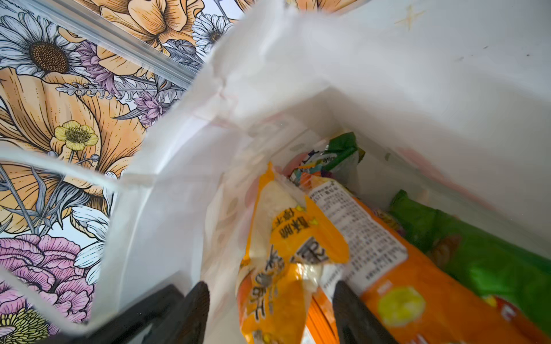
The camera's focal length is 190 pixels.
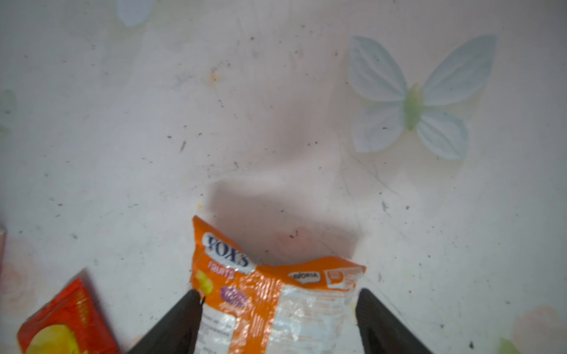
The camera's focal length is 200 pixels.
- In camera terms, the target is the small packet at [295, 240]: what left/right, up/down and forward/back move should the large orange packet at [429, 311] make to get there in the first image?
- 4.7 cm to the left, then 1.9 cm up, then 1.9 cm forward.
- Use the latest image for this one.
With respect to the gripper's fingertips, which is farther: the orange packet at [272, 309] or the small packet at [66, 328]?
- The small packet.
